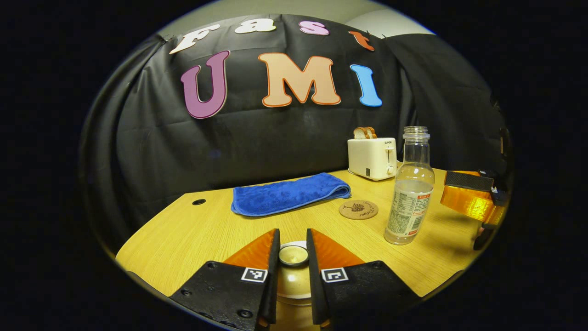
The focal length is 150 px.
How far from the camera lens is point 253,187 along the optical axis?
0.48 meters

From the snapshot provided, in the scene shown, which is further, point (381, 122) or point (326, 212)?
point (381, 122)

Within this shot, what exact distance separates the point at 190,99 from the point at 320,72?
1.913ft

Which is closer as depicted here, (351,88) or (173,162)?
(173,162)

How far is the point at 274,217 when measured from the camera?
0.32 m

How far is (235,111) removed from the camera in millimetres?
518

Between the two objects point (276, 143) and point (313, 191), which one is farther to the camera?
point (276, 143)

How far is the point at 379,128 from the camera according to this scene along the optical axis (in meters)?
0.62

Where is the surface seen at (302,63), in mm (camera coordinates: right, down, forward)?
(43, -521, 489)

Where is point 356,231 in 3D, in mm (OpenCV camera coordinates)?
(109, 124, 215)

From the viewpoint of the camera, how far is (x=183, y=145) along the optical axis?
1.651ft

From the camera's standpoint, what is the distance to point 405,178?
0.14m

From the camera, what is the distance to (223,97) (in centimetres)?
44.0

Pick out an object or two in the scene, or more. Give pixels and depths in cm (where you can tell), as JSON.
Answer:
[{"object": "toaster", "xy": [372, 157], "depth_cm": 43.4}, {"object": "table", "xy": [193, 234], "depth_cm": 23.3}, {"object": "lid", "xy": [294, 271]}, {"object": "coaster", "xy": [359, 209], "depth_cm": 28.5}, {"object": "blue towel", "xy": [289, 193], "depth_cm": 39.9}]

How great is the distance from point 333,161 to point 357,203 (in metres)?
0.36

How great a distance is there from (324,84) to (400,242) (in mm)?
661

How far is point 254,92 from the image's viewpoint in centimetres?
50.2

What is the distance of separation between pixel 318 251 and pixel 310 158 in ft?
1.77
